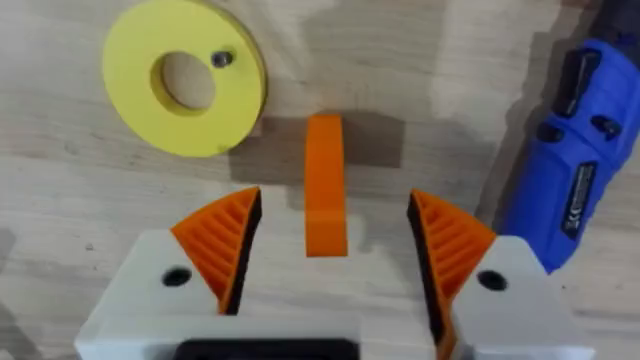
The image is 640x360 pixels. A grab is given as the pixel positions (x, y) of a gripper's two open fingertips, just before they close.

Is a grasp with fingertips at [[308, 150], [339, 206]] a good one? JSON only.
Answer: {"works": false, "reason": "finger_hits_object"}

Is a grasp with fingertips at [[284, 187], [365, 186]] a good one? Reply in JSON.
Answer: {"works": true}

